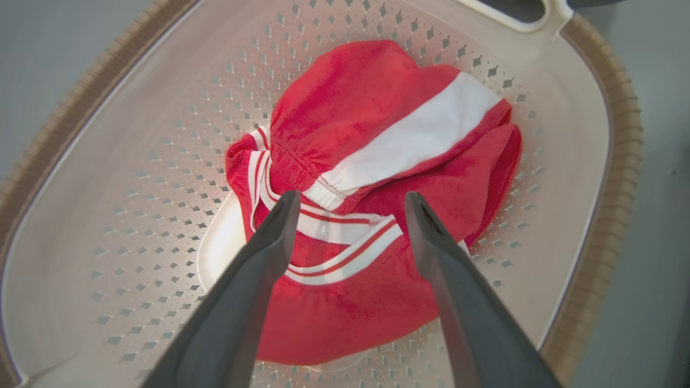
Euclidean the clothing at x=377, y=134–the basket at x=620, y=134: 13 cm.
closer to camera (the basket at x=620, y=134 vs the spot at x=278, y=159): The basket at x=620, y=134.
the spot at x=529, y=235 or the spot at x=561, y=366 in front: The spot at x=561, y=366.
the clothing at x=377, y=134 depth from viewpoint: 18 cm.
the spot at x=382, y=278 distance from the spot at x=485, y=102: 14 cm.
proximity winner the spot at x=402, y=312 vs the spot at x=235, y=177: The spot at x=402, y=312.
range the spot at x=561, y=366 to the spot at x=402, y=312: 9 cm.
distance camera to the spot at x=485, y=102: 18 cm.
